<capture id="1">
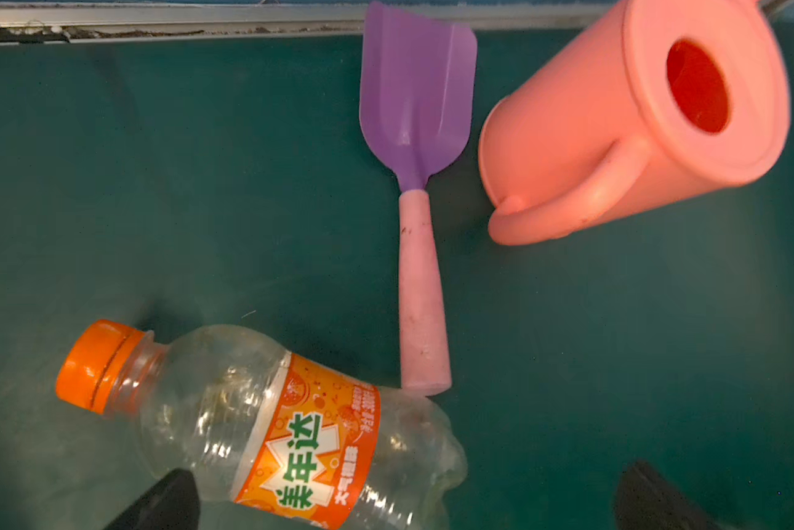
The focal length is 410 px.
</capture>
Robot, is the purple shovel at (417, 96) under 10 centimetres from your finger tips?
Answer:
No.
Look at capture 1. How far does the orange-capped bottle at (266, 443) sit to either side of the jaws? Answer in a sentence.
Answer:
The sideways correction needed to align the end effector with the orange-capped bottle at (266, 443) is 4.7 centimetres to the left.
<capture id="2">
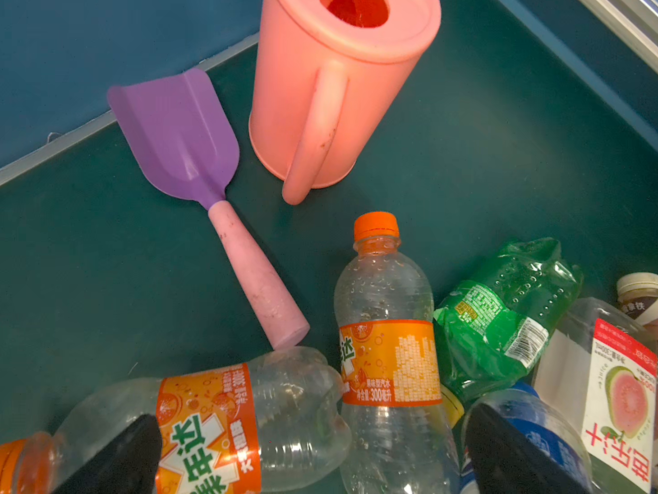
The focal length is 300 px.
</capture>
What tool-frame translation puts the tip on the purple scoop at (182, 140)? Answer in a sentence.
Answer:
To bring the fingertips to the purple scoop at (182, 140), the gripper must move 9.0 centimetres to the left, 5.6 centimetres up and 17.3 centimetres forward.
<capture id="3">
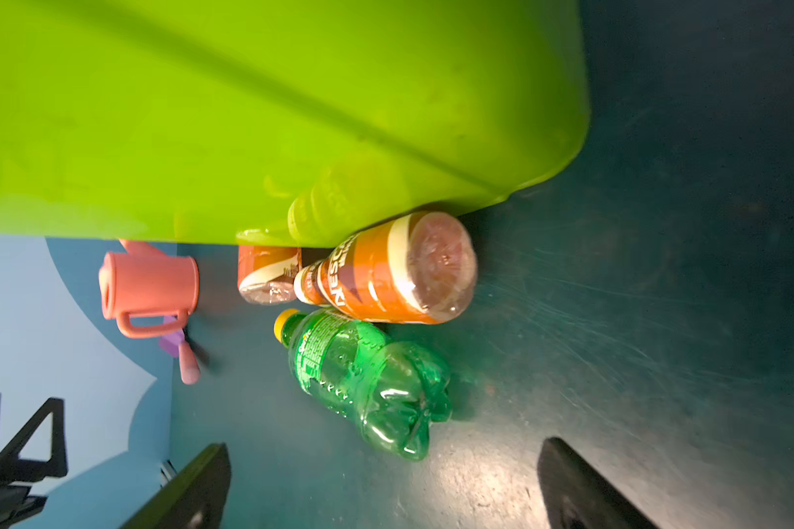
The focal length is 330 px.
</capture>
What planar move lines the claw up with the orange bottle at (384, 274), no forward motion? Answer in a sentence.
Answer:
Before approaching the orange bottle at (384, 274), the arm must first move 0.8 centimetres to the right and 0.9 centimetres up.
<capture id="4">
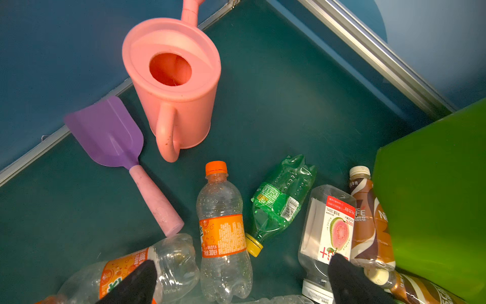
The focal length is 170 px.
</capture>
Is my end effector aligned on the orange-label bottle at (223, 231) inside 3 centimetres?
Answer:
No.
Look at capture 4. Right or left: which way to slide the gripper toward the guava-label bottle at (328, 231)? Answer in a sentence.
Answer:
The side of the gripper that the guava-label bottle at (328, 231) is on is the right.
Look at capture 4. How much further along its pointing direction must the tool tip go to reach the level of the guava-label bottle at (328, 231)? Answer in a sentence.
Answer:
The forward distance from the fingertips along the approach axis to the guava-label bottle at (328, 231) is 12.1 centimetres.
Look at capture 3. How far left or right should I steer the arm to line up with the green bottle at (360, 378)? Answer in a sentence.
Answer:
For the fingers to line up with the green bottle at (360, 378), the hand should shift 0.6 centimetres to the left.
